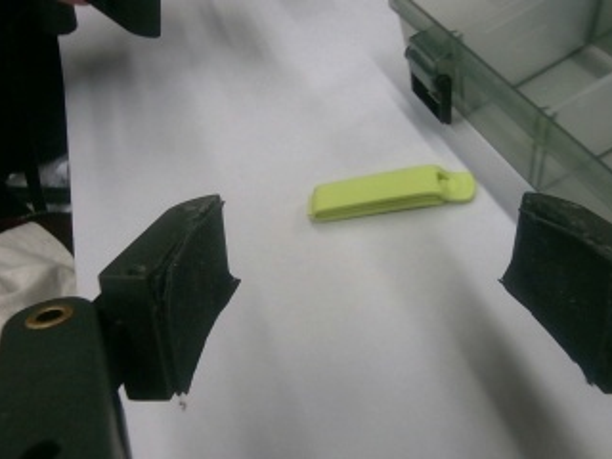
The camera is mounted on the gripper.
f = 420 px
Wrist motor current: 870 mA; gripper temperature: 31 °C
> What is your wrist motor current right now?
My wrist motor current is 870 mA.
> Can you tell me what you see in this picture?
A yellow-green clip lies on a white surface between two dark gripper fingers, with part of a transparent container at the upper right.
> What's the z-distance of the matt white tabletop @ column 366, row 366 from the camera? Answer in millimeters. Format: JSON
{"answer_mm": 140}
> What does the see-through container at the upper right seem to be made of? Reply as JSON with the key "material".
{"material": "plastic"}
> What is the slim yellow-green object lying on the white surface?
A bag clip
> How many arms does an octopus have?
An octopus has eight arms.
